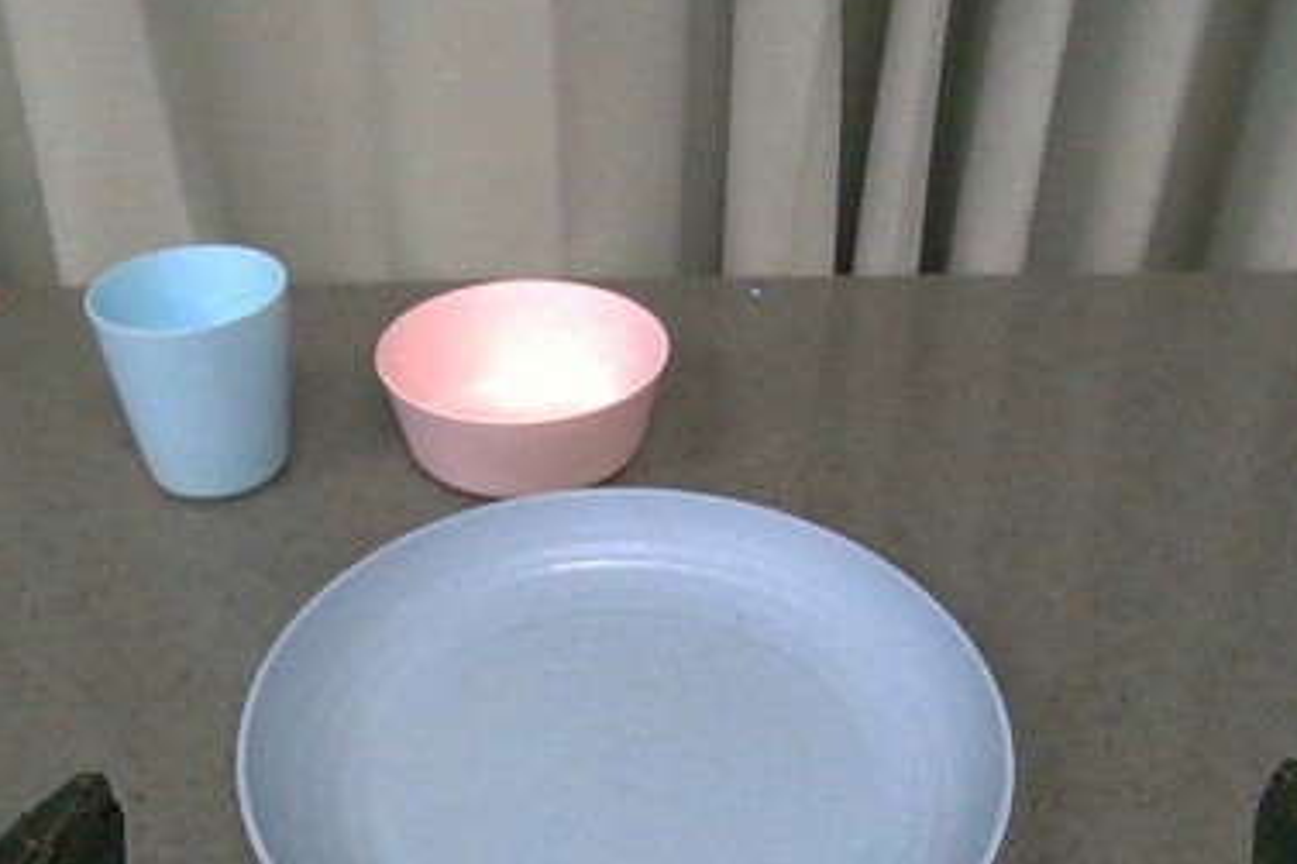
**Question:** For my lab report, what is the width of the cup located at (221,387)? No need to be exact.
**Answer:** Around 7 cm

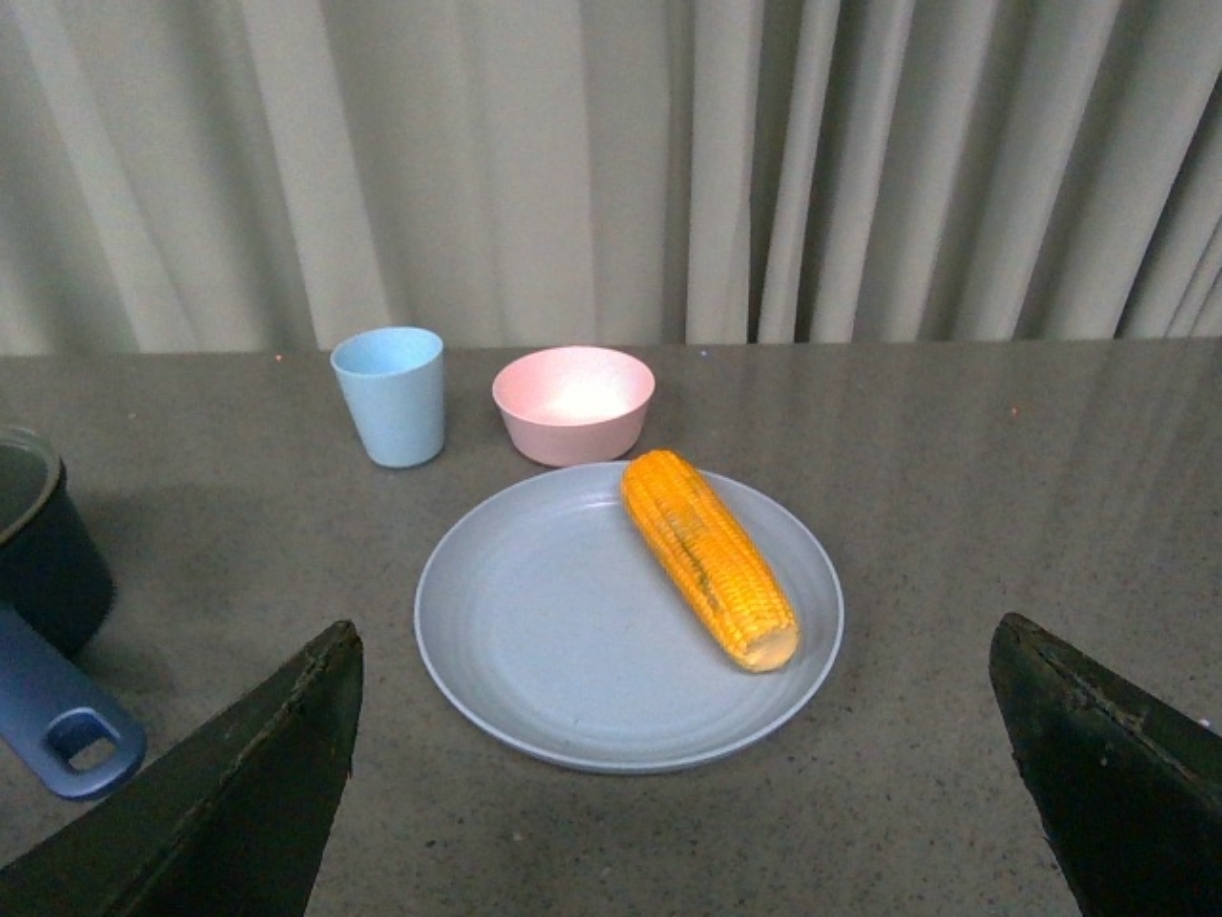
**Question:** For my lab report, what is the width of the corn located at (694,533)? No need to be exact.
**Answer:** Around 5 cm

